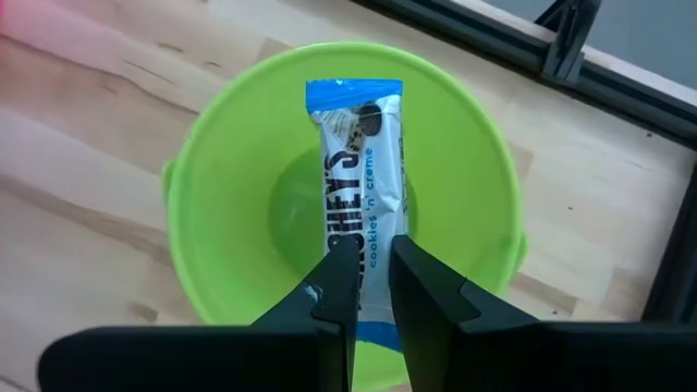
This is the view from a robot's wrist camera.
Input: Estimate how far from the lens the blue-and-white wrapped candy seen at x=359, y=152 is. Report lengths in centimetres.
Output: It's 11.1 cm away.
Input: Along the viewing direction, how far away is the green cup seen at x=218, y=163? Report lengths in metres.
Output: That's 0.173 m.
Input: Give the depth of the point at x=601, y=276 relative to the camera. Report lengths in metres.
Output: It's roughly 0.259 m from the lens.
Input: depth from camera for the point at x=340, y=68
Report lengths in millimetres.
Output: The point at x=340, y=68 sits about 162 mm away.
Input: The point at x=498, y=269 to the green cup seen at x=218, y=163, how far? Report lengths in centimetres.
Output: The distance is about 13.7 cm.
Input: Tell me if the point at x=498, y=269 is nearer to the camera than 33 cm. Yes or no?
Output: yes
